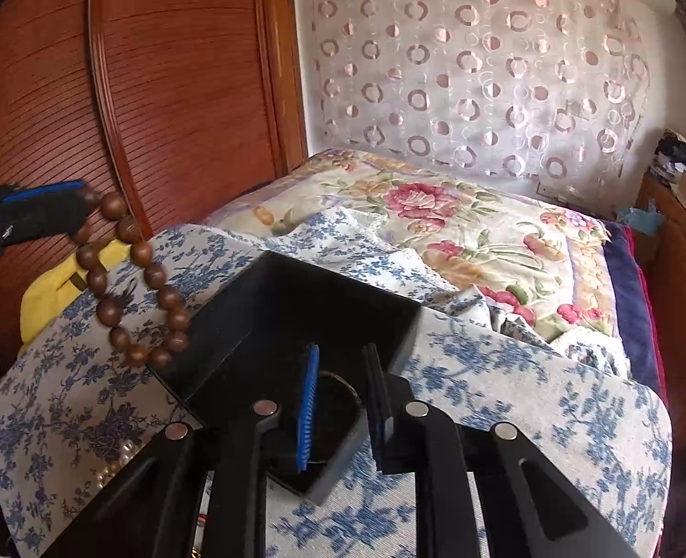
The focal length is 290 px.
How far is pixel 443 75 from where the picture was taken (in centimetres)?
140.5

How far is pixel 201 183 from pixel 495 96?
1.673 metres

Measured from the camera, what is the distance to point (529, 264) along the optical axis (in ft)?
2.349

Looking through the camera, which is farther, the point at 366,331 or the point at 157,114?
the point at 157,114

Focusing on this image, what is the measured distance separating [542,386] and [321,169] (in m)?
1.168

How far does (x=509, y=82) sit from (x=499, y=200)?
3.173ft

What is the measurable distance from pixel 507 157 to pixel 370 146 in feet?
3.219

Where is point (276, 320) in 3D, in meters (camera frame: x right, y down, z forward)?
(-0.054, 0.034, 0.233)

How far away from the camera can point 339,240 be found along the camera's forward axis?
0.796m

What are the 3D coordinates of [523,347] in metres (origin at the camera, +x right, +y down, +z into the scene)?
(0.148, 0.056, 0.201)

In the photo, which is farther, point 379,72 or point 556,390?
point 379,72

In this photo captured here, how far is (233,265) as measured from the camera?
0.309 m

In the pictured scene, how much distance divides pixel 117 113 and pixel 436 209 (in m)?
1.094

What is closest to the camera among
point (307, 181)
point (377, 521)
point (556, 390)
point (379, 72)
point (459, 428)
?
point (459, 428)

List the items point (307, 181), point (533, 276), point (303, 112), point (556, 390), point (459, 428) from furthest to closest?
1. point (303, 112)
2. point (307, 181)
3. point (533, 276)
4. point (556, 390)
5. point (459, 428)

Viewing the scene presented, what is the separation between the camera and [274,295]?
23.4 cm

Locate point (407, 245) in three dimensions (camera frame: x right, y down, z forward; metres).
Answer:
(0.179, -0.095, 0.800)

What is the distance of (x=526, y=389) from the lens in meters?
0.175

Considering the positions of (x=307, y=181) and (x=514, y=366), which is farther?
(x=307, y=181)

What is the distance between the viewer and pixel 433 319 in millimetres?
234

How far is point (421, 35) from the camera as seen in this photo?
1.288 meters

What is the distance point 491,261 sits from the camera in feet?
2.397

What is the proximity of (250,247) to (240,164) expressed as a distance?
0.908 m
